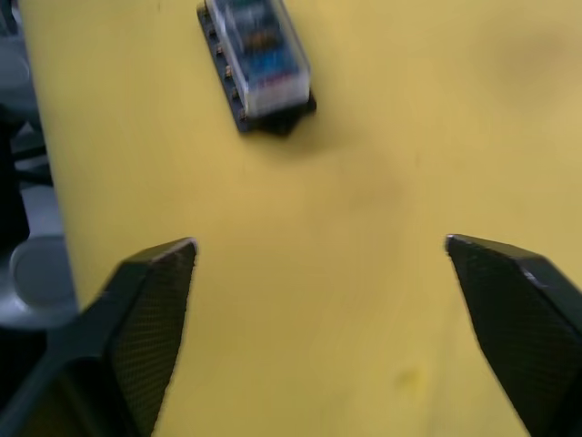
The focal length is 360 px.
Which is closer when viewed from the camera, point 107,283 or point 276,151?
point 107,283

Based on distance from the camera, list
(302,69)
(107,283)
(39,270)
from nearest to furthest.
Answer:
(107,283) → (302,69) → (39,270)

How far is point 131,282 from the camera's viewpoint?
68mm

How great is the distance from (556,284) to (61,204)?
0.241 meters

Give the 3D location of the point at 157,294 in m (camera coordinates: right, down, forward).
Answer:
(-0.028, 0.016, 0.074)

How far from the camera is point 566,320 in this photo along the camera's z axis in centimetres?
6.1

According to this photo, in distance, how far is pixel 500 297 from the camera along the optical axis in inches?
3.07

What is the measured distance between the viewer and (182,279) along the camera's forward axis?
92 millimetres

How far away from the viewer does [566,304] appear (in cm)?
6.3

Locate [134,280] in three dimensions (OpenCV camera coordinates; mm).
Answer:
(-31, 12, 69)

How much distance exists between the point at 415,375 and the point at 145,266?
11.6 cm

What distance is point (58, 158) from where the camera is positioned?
0.221m

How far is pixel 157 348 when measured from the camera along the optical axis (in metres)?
0.073

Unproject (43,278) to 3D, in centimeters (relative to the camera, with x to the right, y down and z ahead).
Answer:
(-26.3, 6.5, 37.3)

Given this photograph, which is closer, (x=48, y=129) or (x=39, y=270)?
(x=48, y=129)

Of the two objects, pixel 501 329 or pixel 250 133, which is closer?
pixel 501 329

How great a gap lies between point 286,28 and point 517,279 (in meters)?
0.188

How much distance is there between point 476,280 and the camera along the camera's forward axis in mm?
88

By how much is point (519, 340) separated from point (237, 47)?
19.3cm

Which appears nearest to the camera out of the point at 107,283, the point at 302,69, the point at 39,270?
the point at 107,283

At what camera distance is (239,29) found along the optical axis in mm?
205
